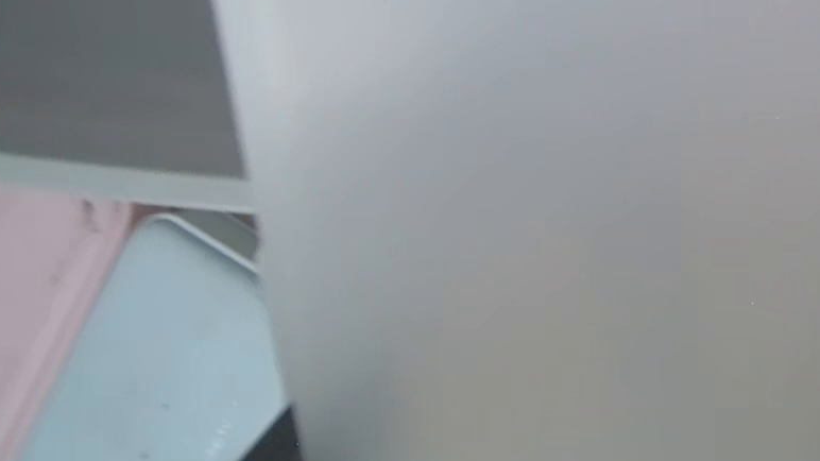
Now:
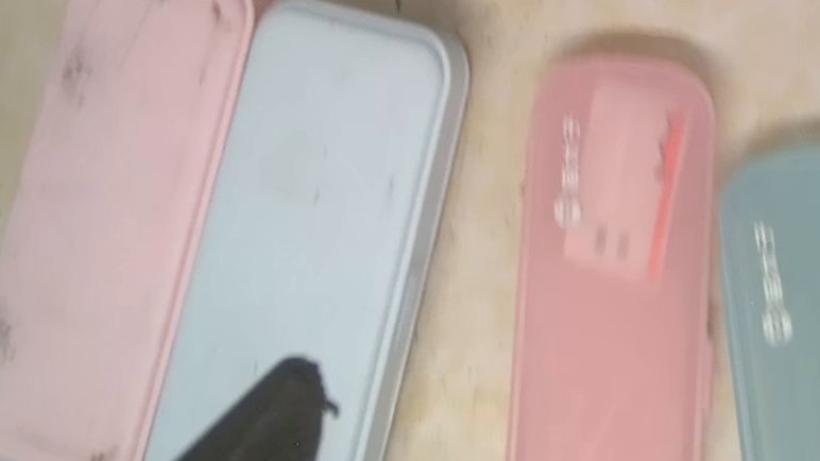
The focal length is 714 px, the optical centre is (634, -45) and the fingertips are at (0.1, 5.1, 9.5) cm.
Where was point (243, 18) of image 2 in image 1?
[114, 222]
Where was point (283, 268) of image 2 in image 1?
out of view
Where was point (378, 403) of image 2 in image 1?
out of view
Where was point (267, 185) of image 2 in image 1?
[95, 429]
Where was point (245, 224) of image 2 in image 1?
[61, 456]
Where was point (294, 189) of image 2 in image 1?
[123, 441]
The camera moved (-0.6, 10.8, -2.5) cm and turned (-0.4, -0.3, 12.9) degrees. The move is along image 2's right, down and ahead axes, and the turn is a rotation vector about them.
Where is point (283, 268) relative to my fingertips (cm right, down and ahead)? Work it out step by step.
In image 1: out of view, so can't triangulate
Depth by eye ≈ 27.9 cm
Right of the camera ≈ -13.7 cm
Down from the camera ≈ 11.4 cm
Offset = (right, down, depth) - fingertips = (-13.7, 11.4, 27.9) - (0.1, 5.1, 9.5) = (-13.8, 6.3, 18.4) cm
Between the fingers? no
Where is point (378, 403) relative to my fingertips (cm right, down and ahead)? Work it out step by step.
In image 1: out of view, so can't triangulate
Depth by eye ≈ 27.0 cm
Right of the camera ≈ -9.7 cm
Down from the camera ≈ 15.8 cm
Offset = (right, down, depth) - fingertips = (-9.7, 15.8, 27.0) - (0.1, 5.1, 9.5) = (-9.8, 10.7, 17.5) cm
Between the fingers? no
